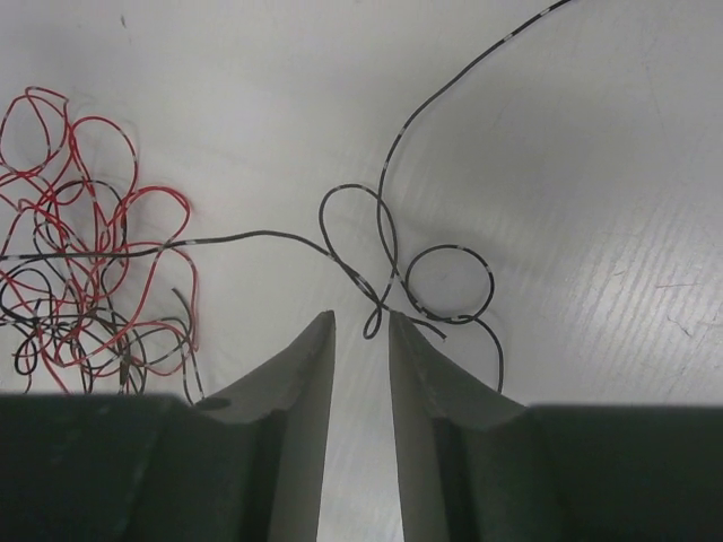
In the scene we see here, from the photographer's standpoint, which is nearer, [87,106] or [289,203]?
[289,203]

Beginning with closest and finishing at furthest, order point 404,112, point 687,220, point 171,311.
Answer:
point 687,220 → point 404,112 → point 171,311

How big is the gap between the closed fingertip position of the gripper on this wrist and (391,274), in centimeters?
5.1

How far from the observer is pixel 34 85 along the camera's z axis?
26.5 centimetres

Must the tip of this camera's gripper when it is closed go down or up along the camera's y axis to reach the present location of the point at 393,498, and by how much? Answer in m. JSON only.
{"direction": "down", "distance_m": 0.089}

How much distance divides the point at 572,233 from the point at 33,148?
308mm

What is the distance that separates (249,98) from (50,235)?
15.9 centimetres

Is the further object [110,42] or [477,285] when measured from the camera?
[110,42]

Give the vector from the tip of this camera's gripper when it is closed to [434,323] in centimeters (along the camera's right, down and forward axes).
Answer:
(2.9, 0.5, 4.2)

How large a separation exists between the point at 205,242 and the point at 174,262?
0.024 meters

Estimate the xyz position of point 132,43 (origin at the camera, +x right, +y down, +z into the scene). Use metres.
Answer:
(-0.129, -0.123, 0.238)

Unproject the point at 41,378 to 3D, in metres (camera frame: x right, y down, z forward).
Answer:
(-0.216, 0.072, 0.284)

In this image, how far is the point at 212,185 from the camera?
0.741 ft

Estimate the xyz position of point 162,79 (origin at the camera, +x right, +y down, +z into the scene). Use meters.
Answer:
(-0.110, -0.101, 0.233)

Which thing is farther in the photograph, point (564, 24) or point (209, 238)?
point (209, 238)

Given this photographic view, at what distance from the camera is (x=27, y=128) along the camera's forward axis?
0.269 meters

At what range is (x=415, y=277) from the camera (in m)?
0.193

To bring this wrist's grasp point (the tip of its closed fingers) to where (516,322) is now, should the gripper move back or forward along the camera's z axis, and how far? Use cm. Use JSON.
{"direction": "forward", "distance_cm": 3.1}

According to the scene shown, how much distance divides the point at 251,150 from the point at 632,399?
19.7 centimetres

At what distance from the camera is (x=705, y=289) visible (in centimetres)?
15.6

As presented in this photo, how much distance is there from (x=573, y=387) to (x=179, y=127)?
0.225 metres

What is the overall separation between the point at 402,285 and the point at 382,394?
0.170 ft

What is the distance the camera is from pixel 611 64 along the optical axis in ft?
0.527

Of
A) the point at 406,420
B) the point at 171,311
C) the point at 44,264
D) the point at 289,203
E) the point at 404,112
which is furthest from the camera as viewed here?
the point at 44,264

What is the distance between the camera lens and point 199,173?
0.228 m

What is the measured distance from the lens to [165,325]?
239 millimetres

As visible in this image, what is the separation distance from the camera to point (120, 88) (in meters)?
0.243
